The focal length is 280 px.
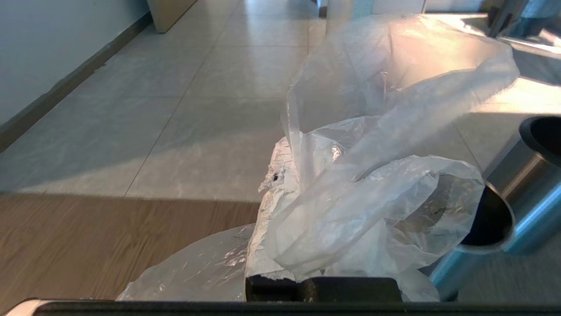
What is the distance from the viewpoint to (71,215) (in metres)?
0.877

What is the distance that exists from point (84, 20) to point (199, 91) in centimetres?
77.2

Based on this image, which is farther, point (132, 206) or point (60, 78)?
point (60, 78)

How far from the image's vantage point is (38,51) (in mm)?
1254

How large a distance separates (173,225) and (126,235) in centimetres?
13.5

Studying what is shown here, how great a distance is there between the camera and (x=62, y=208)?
898 millimetres

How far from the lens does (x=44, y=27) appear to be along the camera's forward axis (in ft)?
4.191

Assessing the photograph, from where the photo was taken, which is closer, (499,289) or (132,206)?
(499,289)

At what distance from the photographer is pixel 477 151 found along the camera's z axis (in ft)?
3.445

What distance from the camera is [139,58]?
1.685 meters

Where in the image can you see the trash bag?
[372, 206]

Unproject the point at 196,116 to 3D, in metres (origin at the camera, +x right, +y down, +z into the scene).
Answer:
(-0.378, -0.198, 1.247)

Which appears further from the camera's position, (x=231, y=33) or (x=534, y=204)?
(x=231, y=33)

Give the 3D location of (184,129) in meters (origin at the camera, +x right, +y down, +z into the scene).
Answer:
(-0.407, -0.130, 1.180)

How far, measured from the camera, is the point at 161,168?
1019 millimetres

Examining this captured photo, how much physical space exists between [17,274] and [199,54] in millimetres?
1369

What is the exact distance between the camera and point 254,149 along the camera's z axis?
1.081 meters

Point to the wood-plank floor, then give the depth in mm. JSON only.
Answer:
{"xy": [87, 236], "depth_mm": 822}

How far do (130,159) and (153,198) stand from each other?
0.777ft
